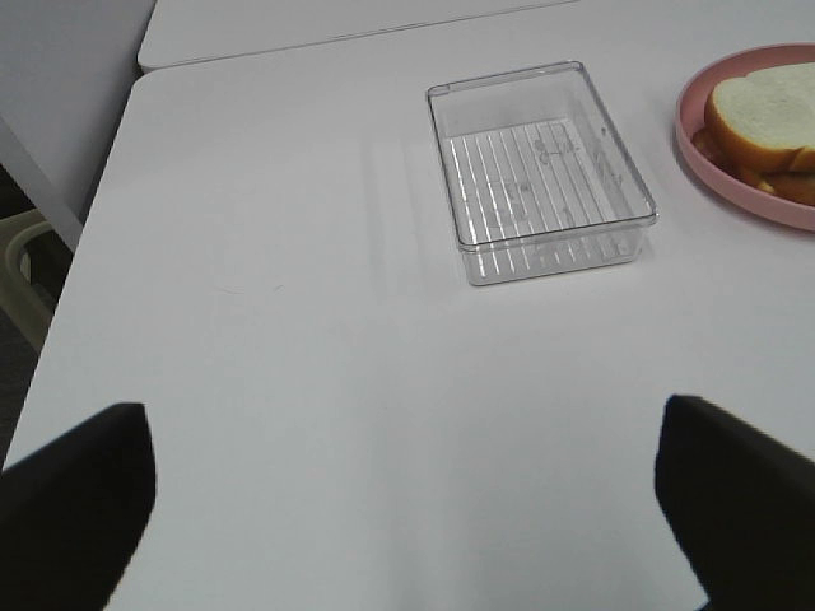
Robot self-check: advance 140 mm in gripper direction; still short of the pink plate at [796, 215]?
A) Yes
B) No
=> A
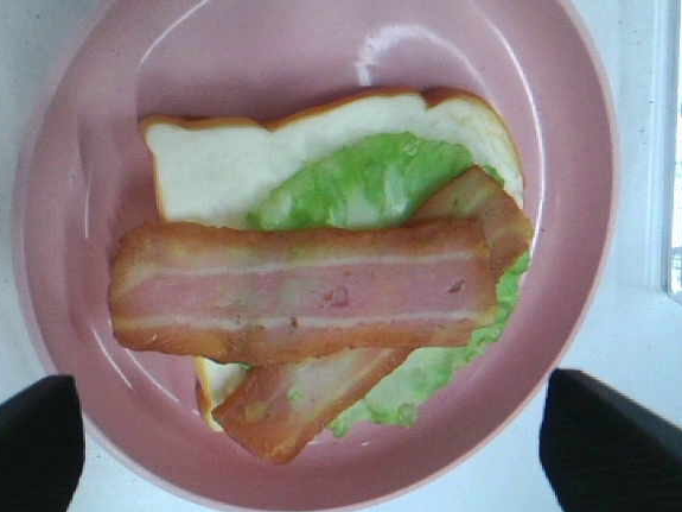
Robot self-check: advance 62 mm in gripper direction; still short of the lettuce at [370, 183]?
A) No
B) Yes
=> B
